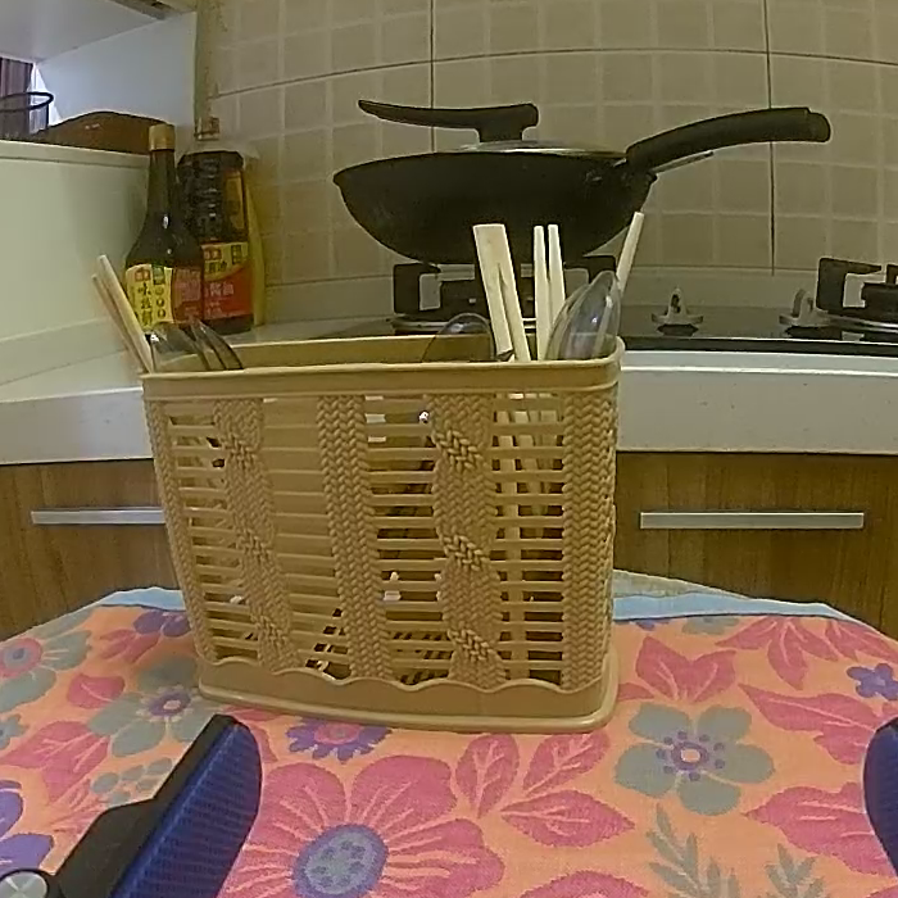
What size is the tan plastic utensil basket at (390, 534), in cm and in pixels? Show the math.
Physical size ≈ 16.3 cm
Opposite edges: (378, 721), (382, 338)
Apparent size = √((382 − 378)² + (721 − 338)²) = 383 px
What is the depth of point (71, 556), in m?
0.550
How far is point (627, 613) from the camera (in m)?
0.397
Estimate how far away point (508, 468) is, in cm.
27.1
